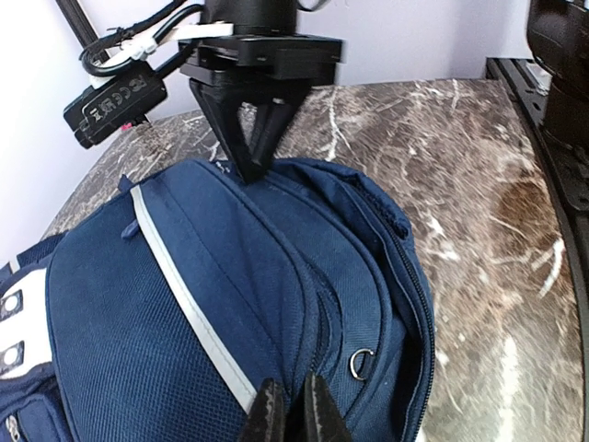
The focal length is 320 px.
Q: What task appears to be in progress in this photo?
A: Robotic handling of a fabric bag.
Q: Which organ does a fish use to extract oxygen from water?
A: Its gills.
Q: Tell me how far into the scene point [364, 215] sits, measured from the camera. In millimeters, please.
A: 165 mm
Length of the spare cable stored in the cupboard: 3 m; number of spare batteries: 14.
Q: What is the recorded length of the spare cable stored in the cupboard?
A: The recorded length of the spare cable is 3 m.
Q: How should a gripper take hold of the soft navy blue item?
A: Grip a fold of fabric firmly.
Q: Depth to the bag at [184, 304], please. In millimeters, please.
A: 139 mm
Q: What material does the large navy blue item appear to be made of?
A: It appears to be made of woven fabric.
